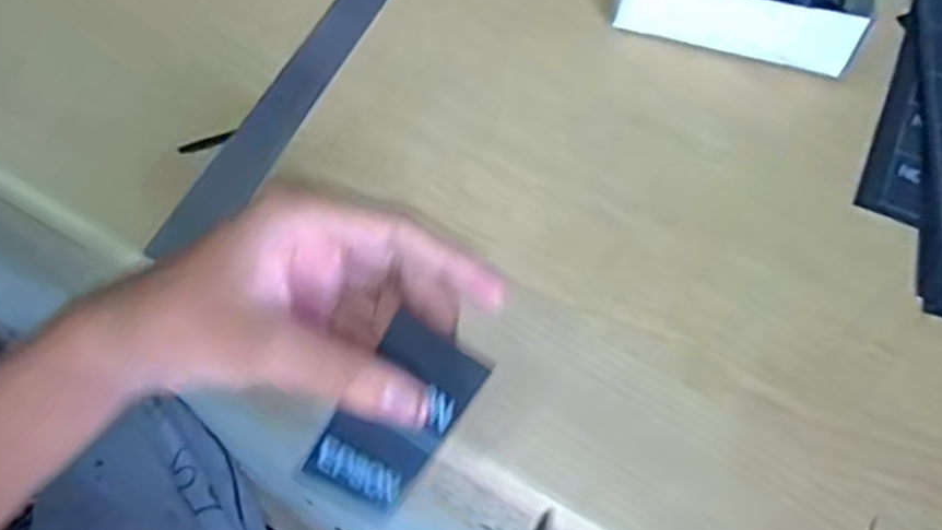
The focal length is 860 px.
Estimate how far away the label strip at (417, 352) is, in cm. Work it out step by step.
Edges: (445, 336), (345, 496)
Physical span ≈ 6.7 cm
Span in the image = √((445 − 345)² + (496 − 336)²) = 189 px
Depth = focal length × physical span / span in the image = 860 × 6.7 / 189 = 30.5 cm
